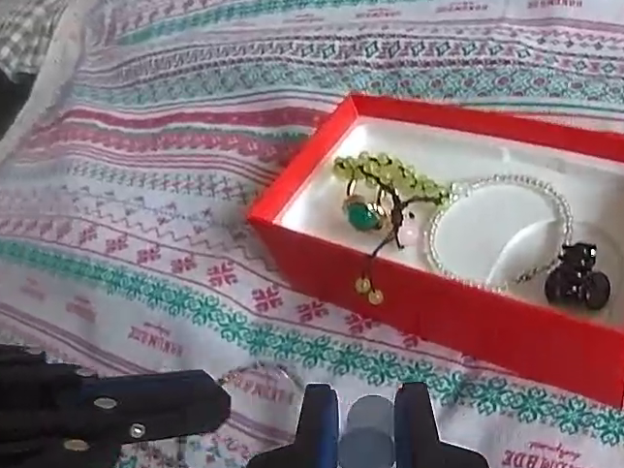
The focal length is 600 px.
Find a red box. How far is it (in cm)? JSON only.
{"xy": [567, 348], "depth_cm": 20.3}
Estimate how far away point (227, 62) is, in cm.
43.8
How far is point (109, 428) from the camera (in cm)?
15.6
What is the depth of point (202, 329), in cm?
29.2
